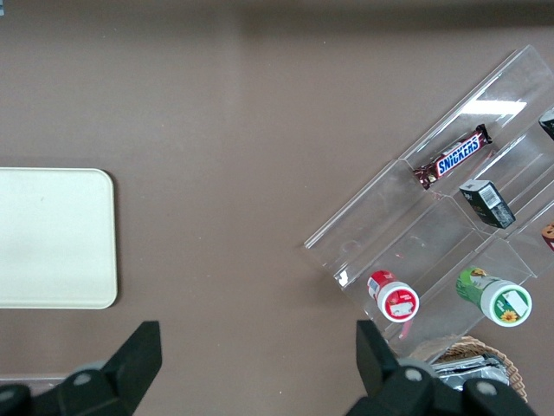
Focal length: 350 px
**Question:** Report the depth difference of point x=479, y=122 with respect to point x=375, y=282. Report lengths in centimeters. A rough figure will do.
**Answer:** With point x=375, y=282 set to zero depth, point x=479, y=122 sits at 11 cm.

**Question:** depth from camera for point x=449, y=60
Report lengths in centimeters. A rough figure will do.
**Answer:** The estimated depth of point x=449, y=60 from the camera is 59 cm.

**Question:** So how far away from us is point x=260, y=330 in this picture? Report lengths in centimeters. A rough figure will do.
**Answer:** Judging by eye, point x=260, y=330 is 63 cm from the camera.

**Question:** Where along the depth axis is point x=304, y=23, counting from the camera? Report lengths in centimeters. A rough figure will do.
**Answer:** The estimated depth of point x=304, y=23 from the camera is 58 cm.

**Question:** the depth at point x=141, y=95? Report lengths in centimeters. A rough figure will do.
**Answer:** In camera coordinates, point x=141, y=95 has a depth of 60 cm.

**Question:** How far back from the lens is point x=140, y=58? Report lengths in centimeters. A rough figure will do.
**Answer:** In camera coordinates, point x=140, y=58 has a depth of 59 cm.

